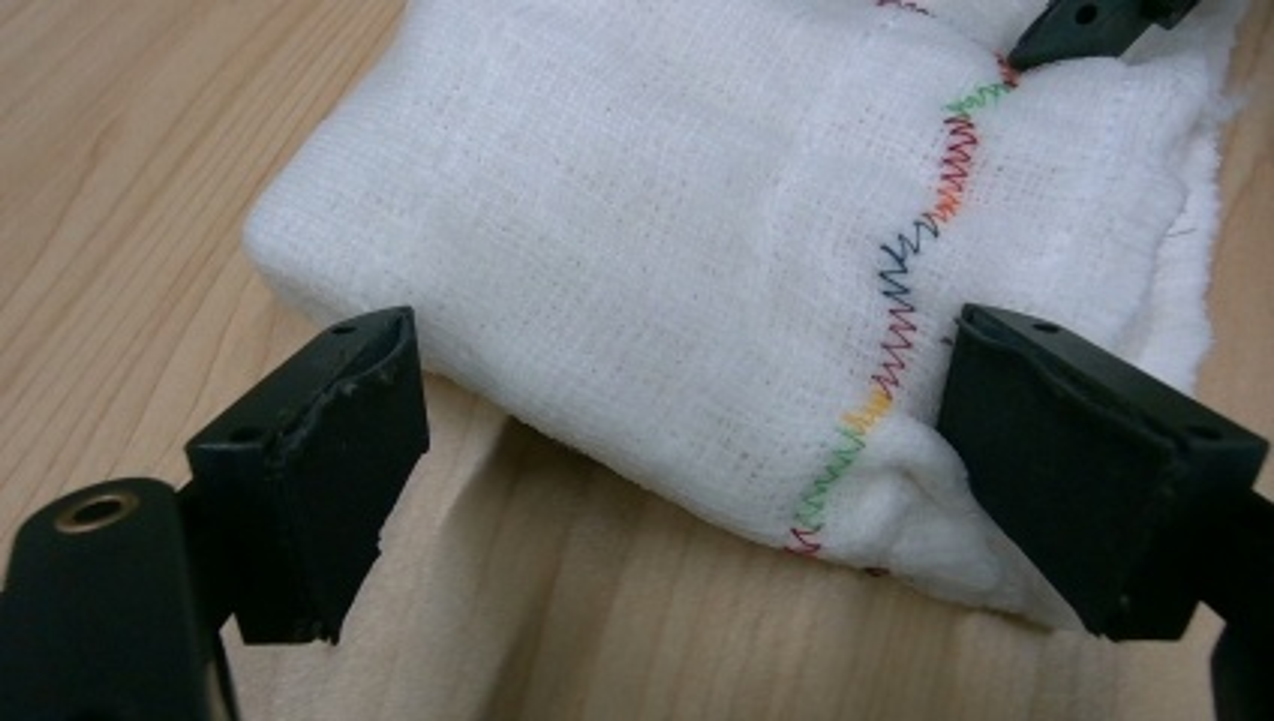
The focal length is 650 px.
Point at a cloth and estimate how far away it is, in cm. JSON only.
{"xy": [677, 226], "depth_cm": 8.7}
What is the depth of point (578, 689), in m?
0.10
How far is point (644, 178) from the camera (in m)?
0.09
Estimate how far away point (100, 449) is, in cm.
11.6
